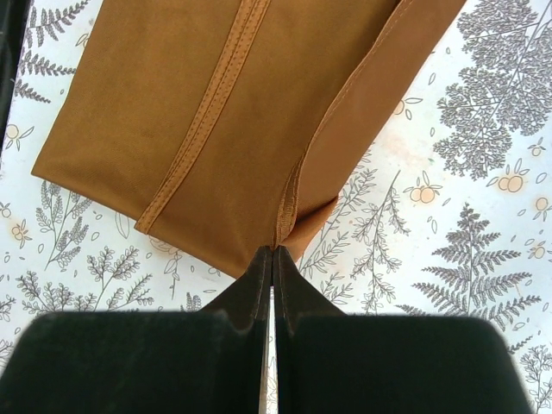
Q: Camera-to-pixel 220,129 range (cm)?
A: 20.8
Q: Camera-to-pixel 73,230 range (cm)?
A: 21.9
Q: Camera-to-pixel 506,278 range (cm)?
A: 23.2
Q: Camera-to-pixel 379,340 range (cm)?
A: 3.3
